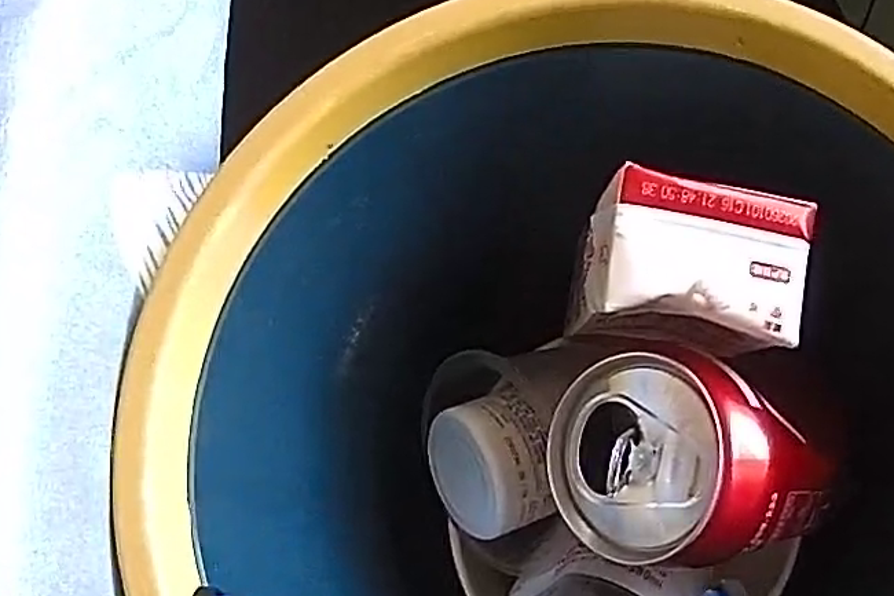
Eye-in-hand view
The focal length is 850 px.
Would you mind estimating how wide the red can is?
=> 54 millimeters.
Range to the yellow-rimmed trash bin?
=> 244 millimeters.
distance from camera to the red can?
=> 208 millimeters.
